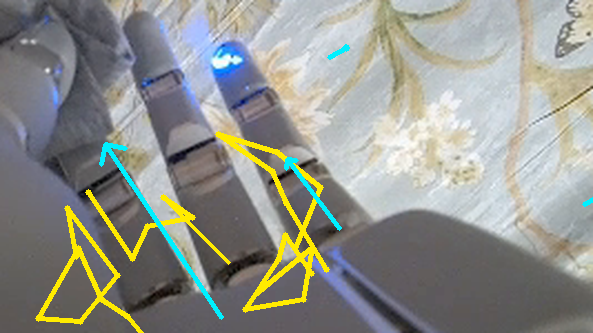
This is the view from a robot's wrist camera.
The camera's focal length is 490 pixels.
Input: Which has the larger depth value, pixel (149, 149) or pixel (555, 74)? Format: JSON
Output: {"estimate": "pixel (555, 74)"}
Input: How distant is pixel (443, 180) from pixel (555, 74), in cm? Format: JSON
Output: {"estimate_cm": 11.1}
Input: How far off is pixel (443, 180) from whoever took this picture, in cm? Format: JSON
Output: {"estimate_cm": 50.8}
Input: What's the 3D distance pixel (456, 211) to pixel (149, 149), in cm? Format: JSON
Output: {"estimate_cm": 28.1}
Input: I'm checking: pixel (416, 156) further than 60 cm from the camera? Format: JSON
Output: {"estimate": false}
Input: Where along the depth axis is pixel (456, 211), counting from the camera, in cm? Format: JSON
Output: {"estimate_cm": 52.0}
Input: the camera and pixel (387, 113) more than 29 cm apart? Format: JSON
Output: {"estimate": true}
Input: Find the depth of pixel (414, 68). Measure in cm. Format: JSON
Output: {"estimate_cm": 46.9}
